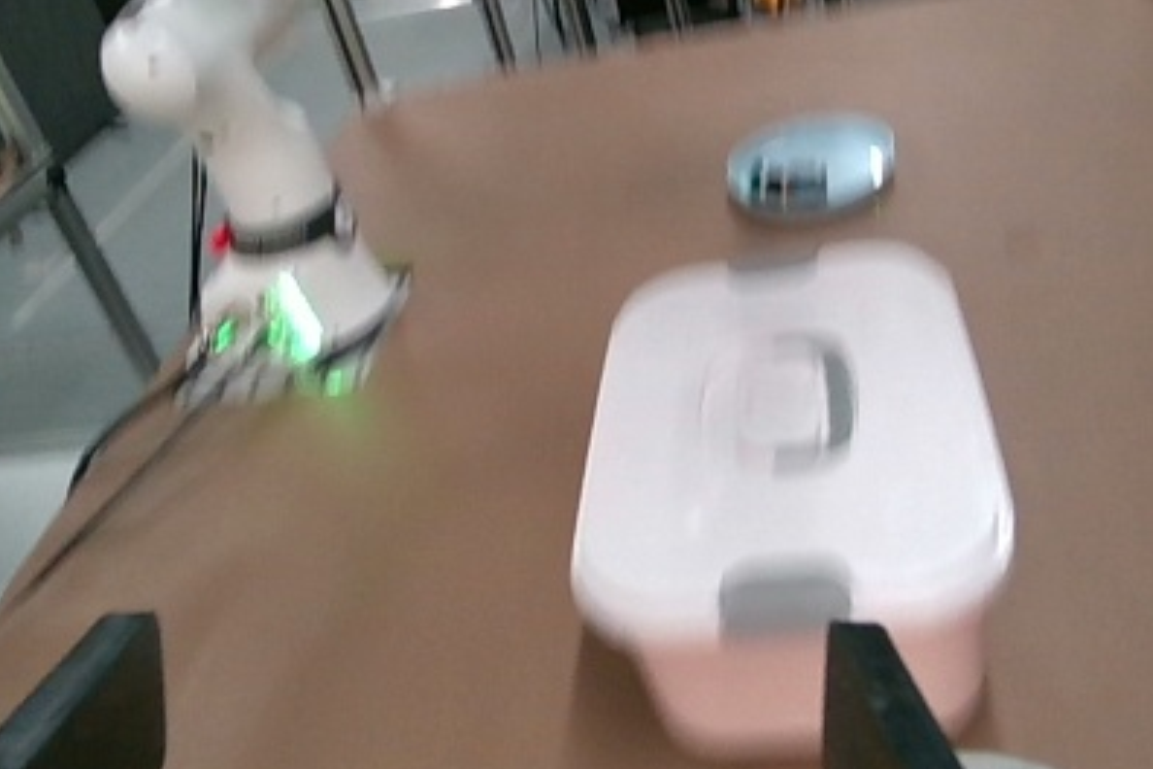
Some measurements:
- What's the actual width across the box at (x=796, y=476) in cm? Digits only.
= 23.8
